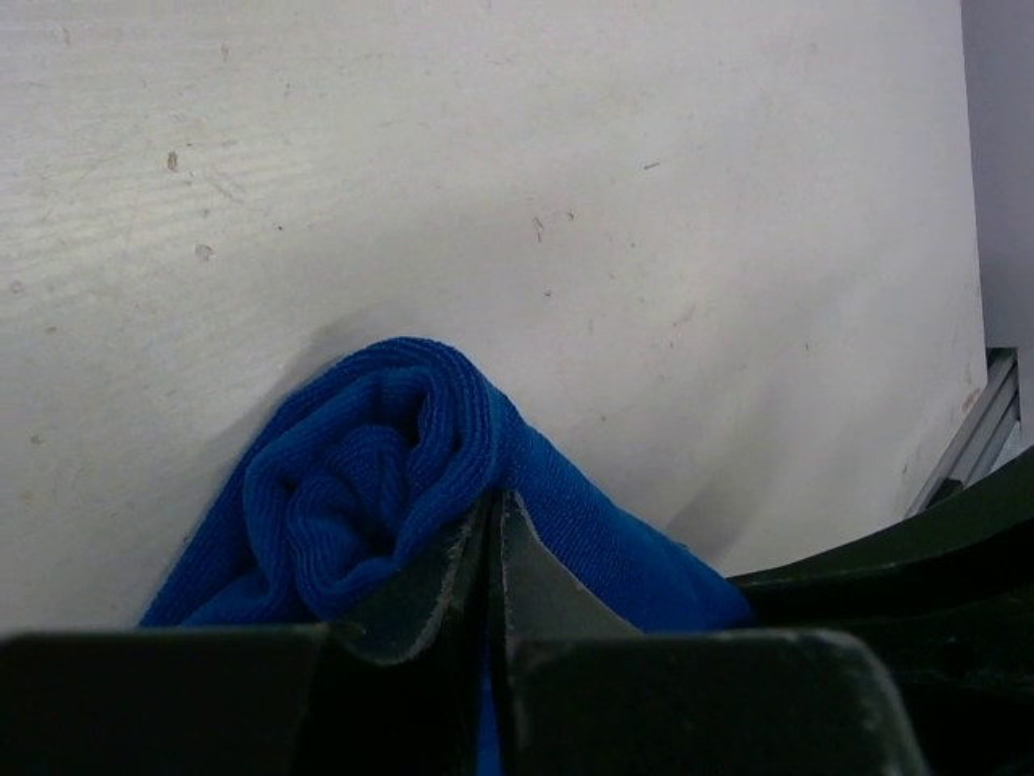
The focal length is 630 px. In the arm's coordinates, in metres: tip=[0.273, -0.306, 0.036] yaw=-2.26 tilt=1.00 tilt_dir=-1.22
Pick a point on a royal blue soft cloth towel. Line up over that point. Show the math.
Royal blue soft cloth towel: pixel (378, 453)
Going straight down, the gripper lands at: (426, 479)
Gap right in the image ≈ -0.025 m
Gap up in the image ≈ 0.011 m
Image right, in the arm's axes = (cos(yaw), sin(yaw)) = (cos(-2.26), sin(-2.26)) = (-0.636, -0.772)
Image up, in the arm's axes = (-sin(yaw), cos(yaw)) = (0.772, -0.636)
Move = gap right * image right + gap up * image up = -0.025 * (-0.636, -0.772) + 0.011 * (0.772, -0.636) = (0.024, 0.012) m
New position = tip + move = (0.273, -0.306) + (0.024, 0.012) = (0.297, -0.294) m
Distance to move = sqrt(0.024^2 + 0.012^2) = 0.027 m
Lined up to begin with (within 0.02 m)? 0.027 >= 0.02, so no
